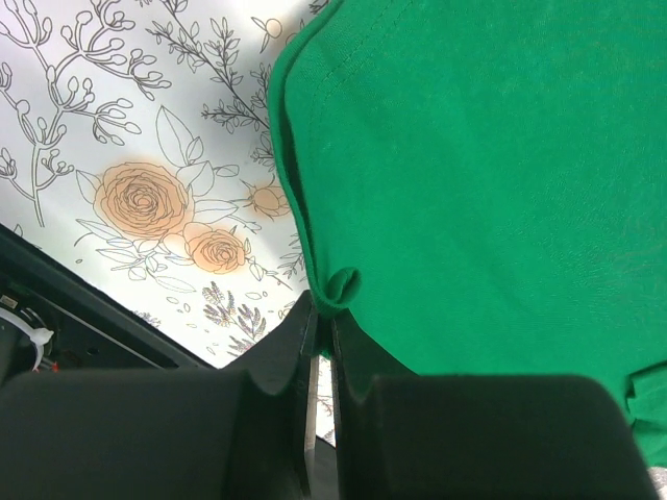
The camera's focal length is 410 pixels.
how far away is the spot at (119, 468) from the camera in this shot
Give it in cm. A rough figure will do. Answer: about 3 centimeters
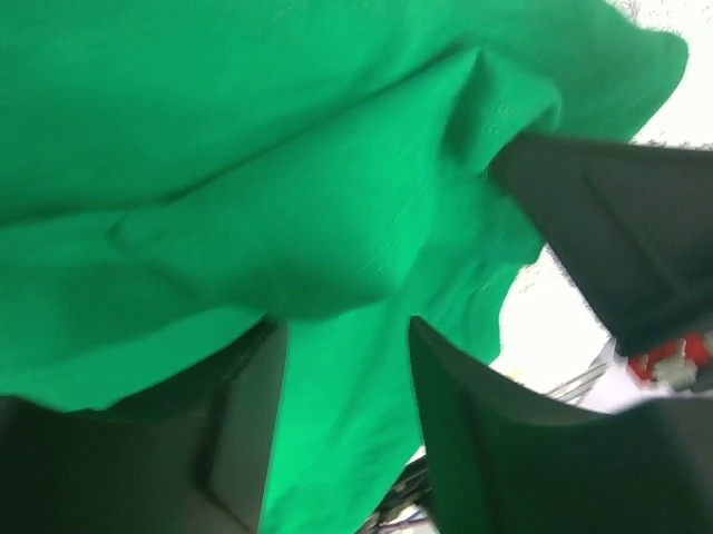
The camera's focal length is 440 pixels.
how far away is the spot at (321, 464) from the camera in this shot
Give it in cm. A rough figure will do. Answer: about 27 centimeters
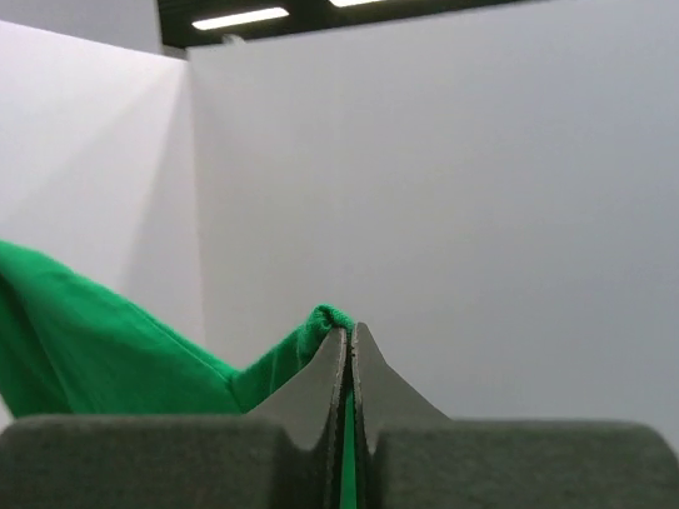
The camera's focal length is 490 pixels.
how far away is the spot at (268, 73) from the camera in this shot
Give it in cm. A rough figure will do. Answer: about 100 centimeters
